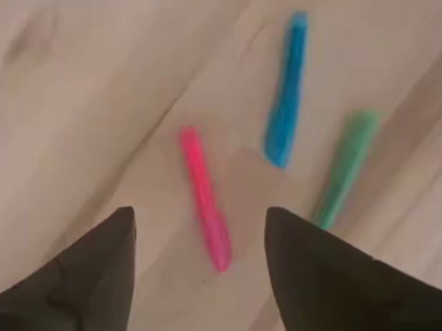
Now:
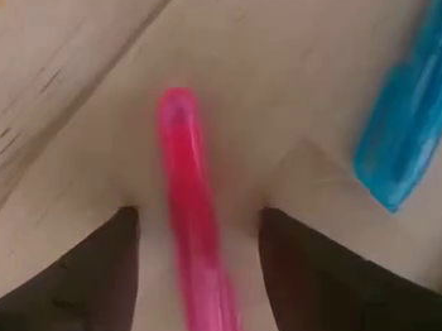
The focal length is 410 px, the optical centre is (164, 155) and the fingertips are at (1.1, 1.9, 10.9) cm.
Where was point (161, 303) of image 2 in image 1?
[191, 234]
